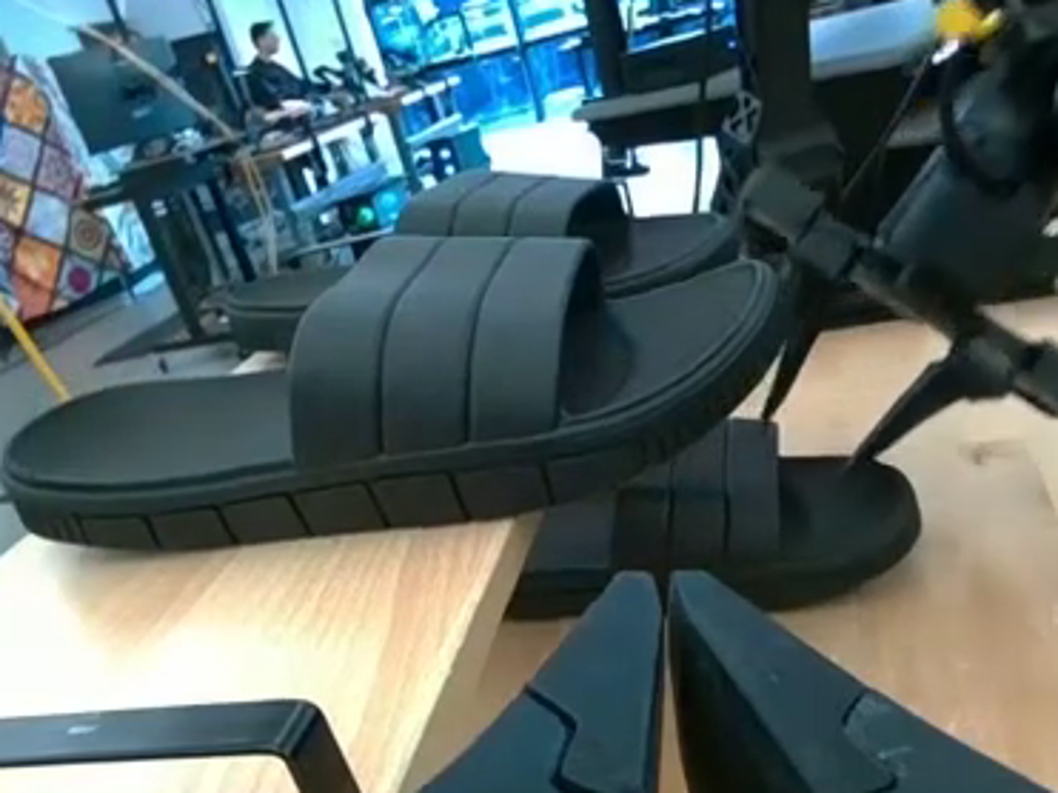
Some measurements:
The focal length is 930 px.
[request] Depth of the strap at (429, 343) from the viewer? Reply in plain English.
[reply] The distance between the lens and the strap at (429, 343) is 25.9 centimetres.
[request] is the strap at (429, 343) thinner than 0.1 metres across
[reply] yes
